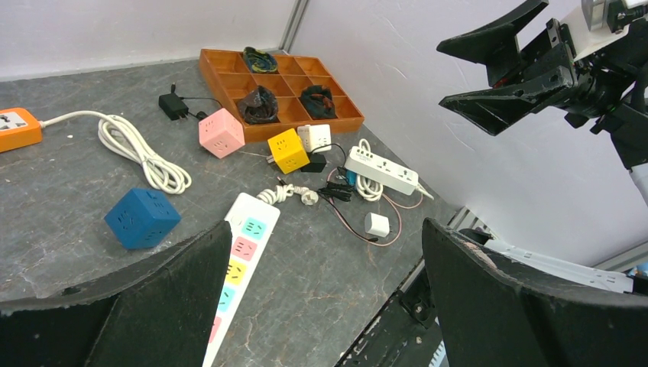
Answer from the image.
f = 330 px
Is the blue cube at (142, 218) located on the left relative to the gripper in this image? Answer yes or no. Yes.
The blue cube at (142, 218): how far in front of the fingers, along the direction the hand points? 16.0 centimeters.
